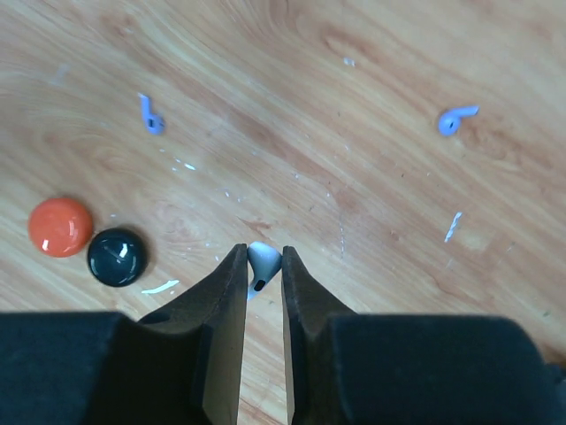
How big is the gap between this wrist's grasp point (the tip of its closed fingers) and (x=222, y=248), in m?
0.147

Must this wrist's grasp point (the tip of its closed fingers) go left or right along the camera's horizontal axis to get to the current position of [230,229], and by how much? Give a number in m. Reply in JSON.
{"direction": "left", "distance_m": 0.035}

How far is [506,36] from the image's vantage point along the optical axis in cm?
26.2

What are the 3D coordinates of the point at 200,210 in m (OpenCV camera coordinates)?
(-0.067, 0.000, 0.287)

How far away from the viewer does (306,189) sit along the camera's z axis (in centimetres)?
28.1

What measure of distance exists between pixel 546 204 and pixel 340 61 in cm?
20.1

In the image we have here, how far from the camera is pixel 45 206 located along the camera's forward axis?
27.4cm

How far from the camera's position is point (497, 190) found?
0.275 meters

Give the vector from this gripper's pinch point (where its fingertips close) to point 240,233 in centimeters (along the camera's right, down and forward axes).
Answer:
(-2.6, 0.0, 13.8)

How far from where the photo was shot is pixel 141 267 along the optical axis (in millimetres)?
280

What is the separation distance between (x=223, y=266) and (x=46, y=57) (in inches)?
10.92

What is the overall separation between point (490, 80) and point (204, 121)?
0.228 metres

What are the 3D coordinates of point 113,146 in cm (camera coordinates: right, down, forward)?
(-13.9, -5.3, 28.5)

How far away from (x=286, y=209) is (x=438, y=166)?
0.416 ft

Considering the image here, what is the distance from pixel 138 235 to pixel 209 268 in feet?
0.219

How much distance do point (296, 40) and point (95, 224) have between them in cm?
22.5

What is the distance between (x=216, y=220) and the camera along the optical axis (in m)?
0.287

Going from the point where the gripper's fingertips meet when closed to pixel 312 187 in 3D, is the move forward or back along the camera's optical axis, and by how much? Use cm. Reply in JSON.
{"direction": "forward", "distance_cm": 13.2}

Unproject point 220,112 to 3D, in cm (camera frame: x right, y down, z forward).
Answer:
(-4.8, -7.9, 27.8)

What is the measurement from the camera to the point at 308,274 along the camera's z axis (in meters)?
0.110

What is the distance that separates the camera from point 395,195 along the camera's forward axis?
0.279m

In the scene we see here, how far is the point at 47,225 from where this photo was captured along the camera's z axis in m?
0.274
